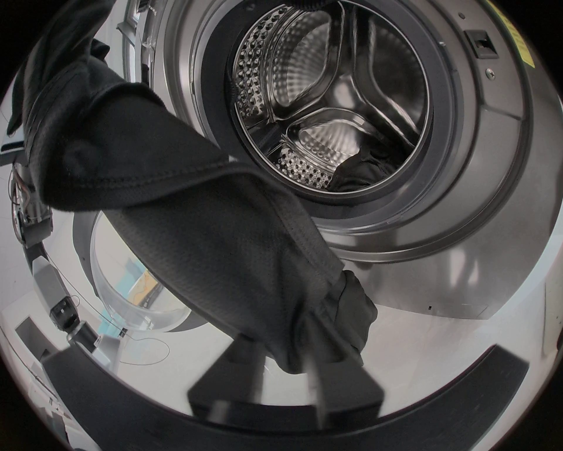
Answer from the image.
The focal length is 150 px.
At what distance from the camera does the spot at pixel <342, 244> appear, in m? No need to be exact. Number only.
0.25
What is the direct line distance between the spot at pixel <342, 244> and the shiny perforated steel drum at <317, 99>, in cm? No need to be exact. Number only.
37
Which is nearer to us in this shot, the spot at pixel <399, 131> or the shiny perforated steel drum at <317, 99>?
spot at pixel <399, 131>
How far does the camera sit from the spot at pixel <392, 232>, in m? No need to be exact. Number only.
0.16
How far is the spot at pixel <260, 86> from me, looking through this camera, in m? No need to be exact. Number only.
0.34
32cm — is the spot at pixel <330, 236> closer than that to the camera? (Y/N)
Y.
